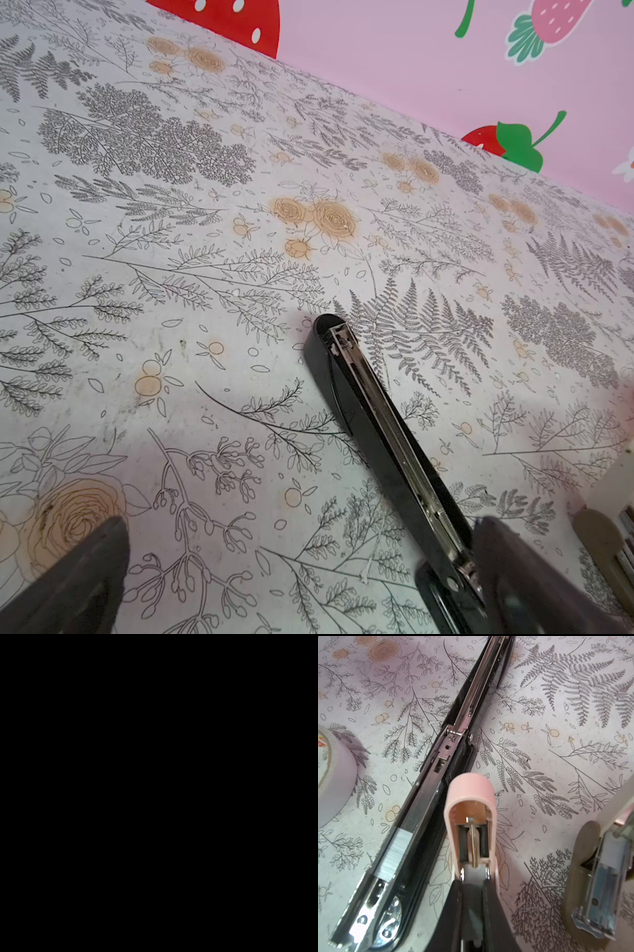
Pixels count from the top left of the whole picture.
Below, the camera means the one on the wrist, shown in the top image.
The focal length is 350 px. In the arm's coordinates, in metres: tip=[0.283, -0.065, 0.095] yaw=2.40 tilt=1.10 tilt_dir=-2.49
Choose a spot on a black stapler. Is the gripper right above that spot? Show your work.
Black stapler: at (383, 434)
Going straight down, the gripper lands at: (238, 563)
Gap right in the image ≈ 0.068 m
Gap up in the image ≈ 0.054 m
Image right, in the arm's axes = (cos(yaw), sin(yaw)) = (cos(2.40), sin(2.40)) = (-0.737, 0.675)
Image up, in the arm's axes = (-sin(yaw), cos(yaw)) = (-0.675, -0.737)
Move = gap right × image right + gap up × image up = 0.068 × (-0.737, 0.675) + 0.054 × (-0.675, -0.737) = (-0.087, 0.006) m
Goal = tip + move = (0.283, -0.065) + (-0.087, 0.006) = (0.196, -0.059) m
Distance to move = √((-0.087)² + 0.006²) = 0.087 m
Lined up (within 0.02 m)? 0.087 ≥ 0.02, so no
